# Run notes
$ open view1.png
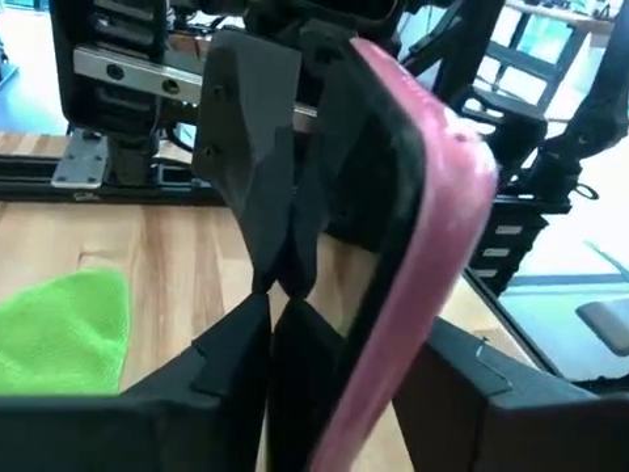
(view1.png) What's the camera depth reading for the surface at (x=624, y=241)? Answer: About 2.191 m from the camera.
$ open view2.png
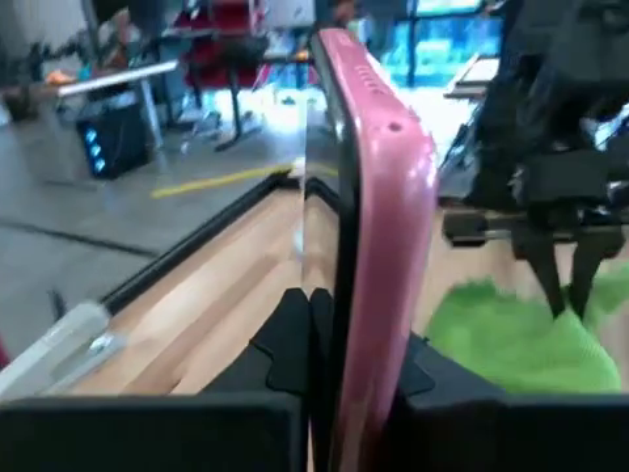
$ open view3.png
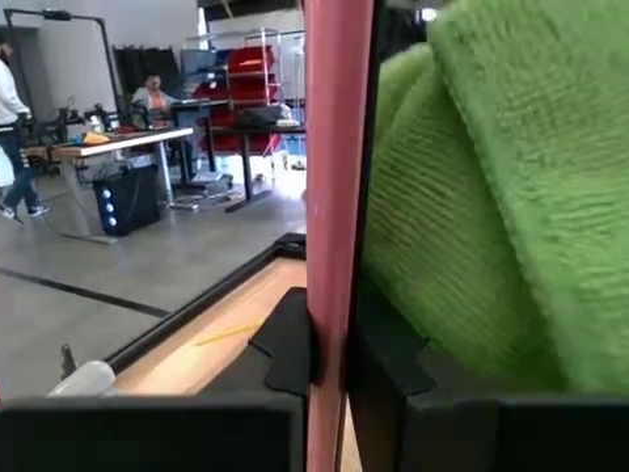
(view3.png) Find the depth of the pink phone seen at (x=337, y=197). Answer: The camera is 0.072 m from the pink phone seen at (x=337, y=197).
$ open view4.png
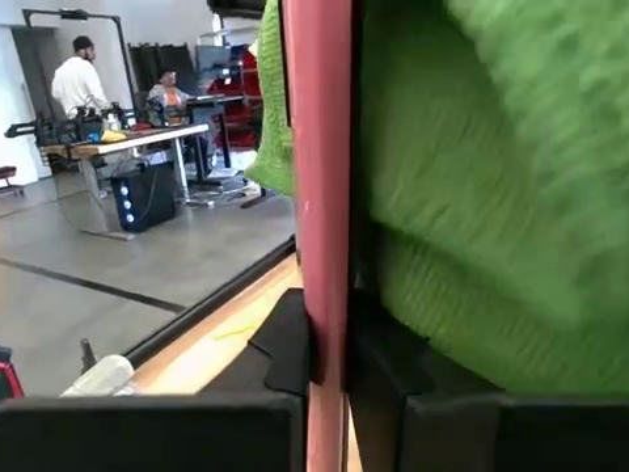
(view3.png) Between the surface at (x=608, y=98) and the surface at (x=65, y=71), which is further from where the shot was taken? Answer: The surface at (x=65, y=71) is more distant.
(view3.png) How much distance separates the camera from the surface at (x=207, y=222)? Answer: About 3.887 m.
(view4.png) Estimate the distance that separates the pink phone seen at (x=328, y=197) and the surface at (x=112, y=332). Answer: Somewhere around 2.432 m.
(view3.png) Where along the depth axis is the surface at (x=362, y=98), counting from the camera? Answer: Somewhere near 0.065 m.
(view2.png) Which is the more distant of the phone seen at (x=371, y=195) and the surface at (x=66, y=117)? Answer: The surface at (x=66, y=117), by depth.
